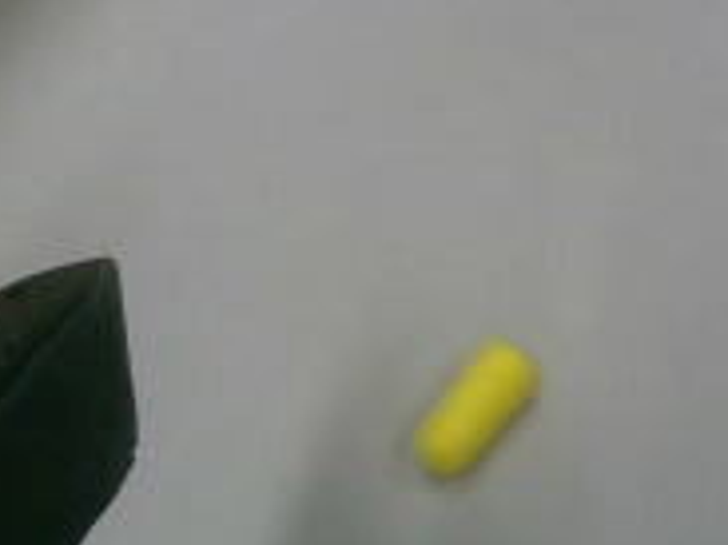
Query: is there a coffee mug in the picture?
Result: no, there isn't one
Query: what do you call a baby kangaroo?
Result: a joey
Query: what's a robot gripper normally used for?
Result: grabbing and holding things
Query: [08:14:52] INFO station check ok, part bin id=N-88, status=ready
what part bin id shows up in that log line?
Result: the part bin id is N-88.
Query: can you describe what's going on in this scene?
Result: a small yellow object with a rounded, capsule-like shape is lying on a plain light grey surface. a dark piece that looks like part of a gripper pokes in from the left, and it isn't touching the yellow object. the picture is a bit blurry and there's nothing else much around.
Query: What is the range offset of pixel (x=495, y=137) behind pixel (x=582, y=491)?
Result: 1.7 in
